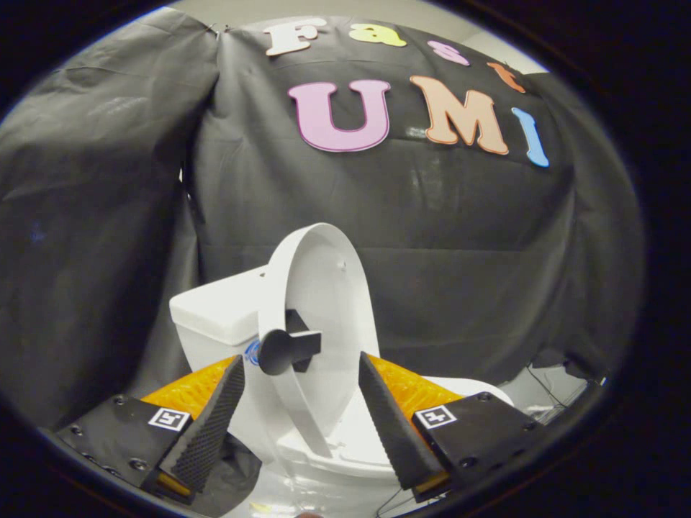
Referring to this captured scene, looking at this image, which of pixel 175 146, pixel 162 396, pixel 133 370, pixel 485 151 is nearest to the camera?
pixel 162 396

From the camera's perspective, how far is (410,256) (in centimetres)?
67.5

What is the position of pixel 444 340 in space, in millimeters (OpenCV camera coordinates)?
(355, 315, 725)

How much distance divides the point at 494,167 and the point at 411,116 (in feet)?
1.058

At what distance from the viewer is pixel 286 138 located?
59.6cm

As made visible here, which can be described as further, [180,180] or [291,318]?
[180,180]

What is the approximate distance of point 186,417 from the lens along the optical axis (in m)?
0.053

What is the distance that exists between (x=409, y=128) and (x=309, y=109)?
0.997ft

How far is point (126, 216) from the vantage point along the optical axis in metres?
0.323

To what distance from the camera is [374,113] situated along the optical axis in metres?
0.569

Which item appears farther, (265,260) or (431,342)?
(431,342)

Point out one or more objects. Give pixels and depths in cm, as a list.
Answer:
- toilet lid (319,302): 37.0 cm
- tank (214,309): 21.0 cm

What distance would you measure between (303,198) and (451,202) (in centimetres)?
43.8

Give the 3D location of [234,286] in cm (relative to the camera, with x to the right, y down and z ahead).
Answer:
(-15.0, 4.3, 29.3)

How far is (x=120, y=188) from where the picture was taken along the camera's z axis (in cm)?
29.4

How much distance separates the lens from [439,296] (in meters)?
0.698

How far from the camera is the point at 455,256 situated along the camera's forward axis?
26.68 inches

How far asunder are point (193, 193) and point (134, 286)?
37.1 cm
